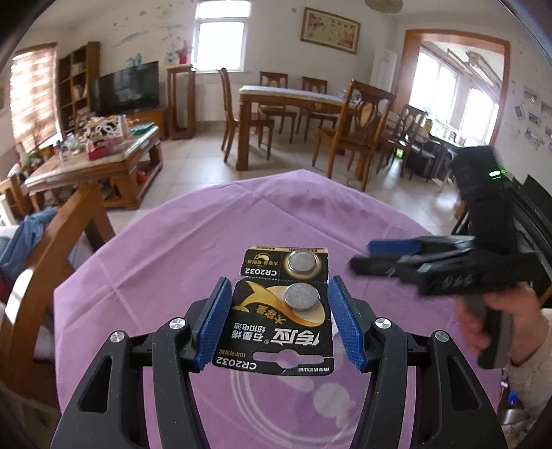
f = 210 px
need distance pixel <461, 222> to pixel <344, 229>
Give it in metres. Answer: 2.08 m.
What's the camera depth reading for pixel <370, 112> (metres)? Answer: 1.40 m.
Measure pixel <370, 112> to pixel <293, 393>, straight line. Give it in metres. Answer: 1.81 m.
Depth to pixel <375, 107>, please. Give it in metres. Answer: 1.36 m.
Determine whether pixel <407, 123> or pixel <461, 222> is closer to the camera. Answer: Pixel <461, 222>.
